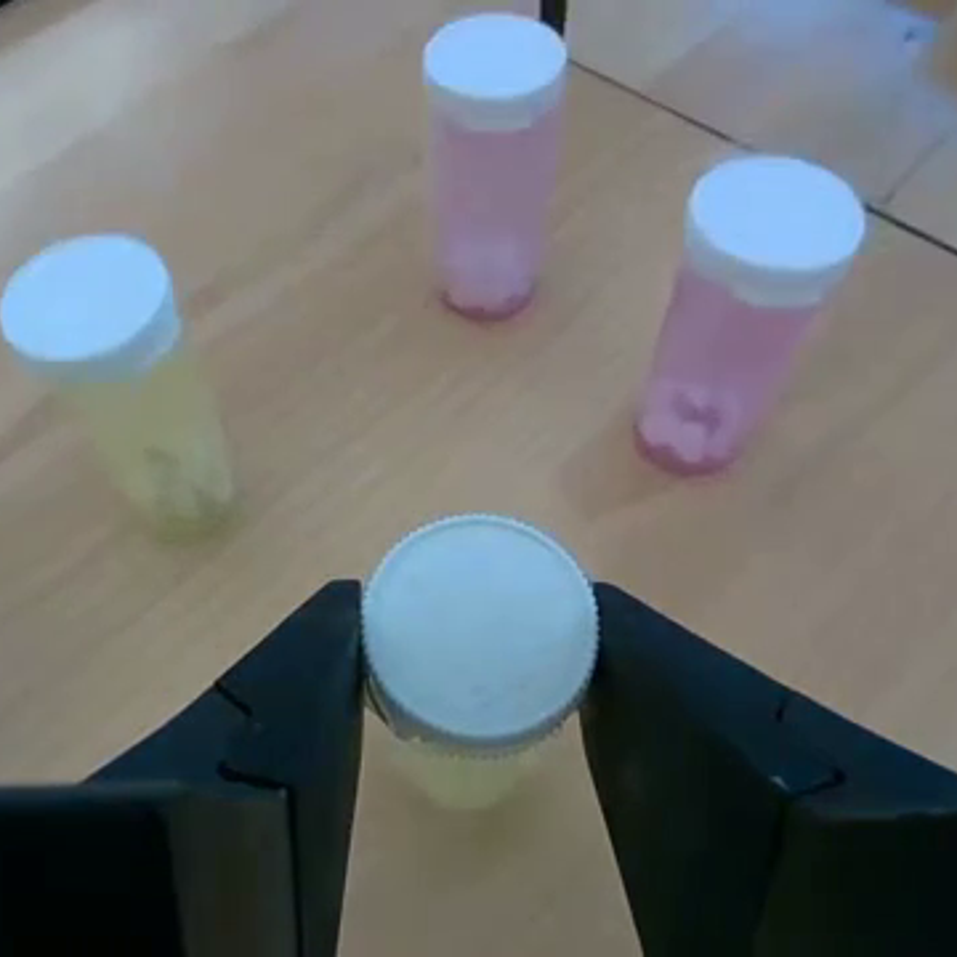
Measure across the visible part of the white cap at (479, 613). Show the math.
Physical span ~ 2.8 cm
Opposite edges: (479, 517), (479, 748)
Span in the image = 748 - 517 = 231 px
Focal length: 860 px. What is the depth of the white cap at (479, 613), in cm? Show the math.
Distance from the camera = focal length * physical span / span in the image = 860 * 2.8 / 231 = 10.4 cm
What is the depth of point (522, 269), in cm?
19.8
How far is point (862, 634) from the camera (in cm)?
16.3
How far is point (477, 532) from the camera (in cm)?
10.5
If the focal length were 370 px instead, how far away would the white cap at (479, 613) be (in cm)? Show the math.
Distance from the camera = focal length * physical span / span in the image = 370 * 2.8 / 231 = 4.5 cm
